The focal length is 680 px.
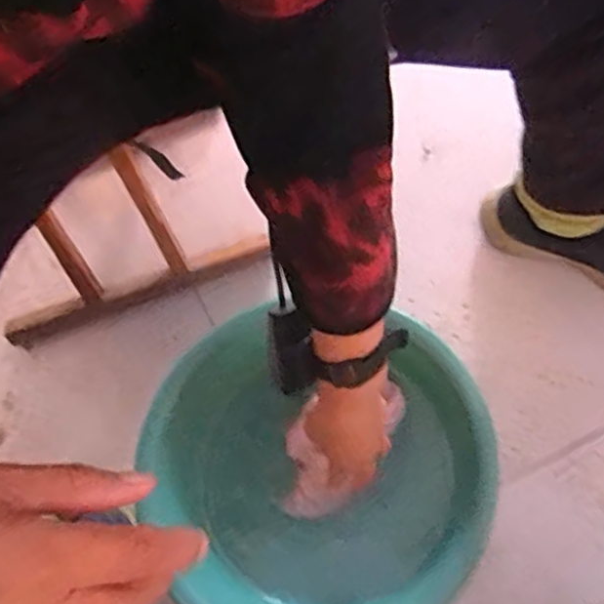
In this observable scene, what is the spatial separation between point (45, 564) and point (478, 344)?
24.30 inches

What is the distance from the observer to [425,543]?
2.144ft

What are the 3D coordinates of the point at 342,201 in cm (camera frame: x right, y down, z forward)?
(2.5, -5.9, 39.9)

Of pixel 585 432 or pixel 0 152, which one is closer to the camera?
pixel 0 152

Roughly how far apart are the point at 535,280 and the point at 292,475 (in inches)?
14.10

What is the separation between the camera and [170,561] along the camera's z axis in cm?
27.4

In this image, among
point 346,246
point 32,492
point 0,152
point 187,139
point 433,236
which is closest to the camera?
point 32,492

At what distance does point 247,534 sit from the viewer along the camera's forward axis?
705 mm

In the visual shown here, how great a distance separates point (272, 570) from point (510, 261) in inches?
17.15

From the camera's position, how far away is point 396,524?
0.674 meters

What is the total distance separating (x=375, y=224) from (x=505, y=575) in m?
0.484

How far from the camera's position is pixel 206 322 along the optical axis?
0.825 metres

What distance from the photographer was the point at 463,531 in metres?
0.638

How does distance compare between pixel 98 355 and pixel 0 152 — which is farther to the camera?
pixel 98 355

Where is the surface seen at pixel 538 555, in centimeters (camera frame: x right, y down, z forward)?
(25.5, 27.5, 70.0)

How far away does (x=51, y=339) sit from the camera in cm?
84.5

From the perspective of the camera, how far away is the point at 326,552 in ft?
2.251

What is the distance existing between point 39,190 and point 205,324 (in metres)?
0.306

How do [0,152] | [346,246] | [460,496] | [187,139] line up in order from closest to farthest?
[346,246]
[0,152]
[460,496]
[187,139]

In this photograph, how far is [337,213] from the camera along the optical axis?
404 mm

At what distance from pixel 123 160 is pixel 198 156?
0.563 feet

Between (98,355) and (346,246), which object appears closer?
(346,246)

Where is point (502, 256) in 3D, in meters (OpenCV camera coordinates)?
(0.238, -0.055, 0.787)
